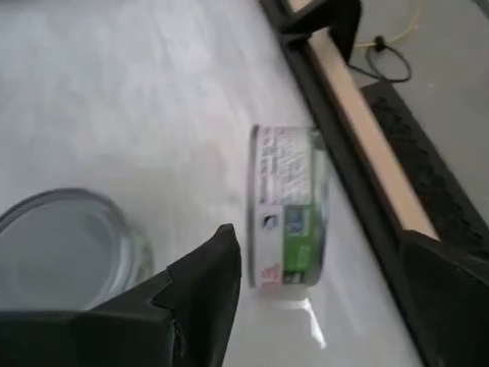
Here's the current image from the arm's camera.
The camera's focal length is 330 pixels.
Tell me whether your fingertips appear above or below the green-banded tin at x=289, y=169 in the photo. The fingertips appear below the green-banded tin at x=289, y=169 in the photo.
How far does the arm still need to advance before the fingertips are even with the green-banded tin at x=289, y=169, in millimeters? Around 26 mm forward.
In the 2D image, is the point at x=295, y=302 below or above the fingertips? The point at x=295, y=302 appears below the fingertips in the 2D image.
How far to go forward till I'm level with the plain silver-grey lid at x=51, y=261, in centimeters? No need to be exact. The plain silver-grey lid at x=51, y=261: 4 cm.
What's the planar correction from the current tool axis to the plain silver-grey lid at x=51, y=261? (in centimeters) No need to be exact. It's 13 cm to the left and 4 cm down in the gripper's frame.
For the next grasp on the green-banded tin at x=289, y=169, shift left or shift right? The green-banded tin at x=289, y=169? left.
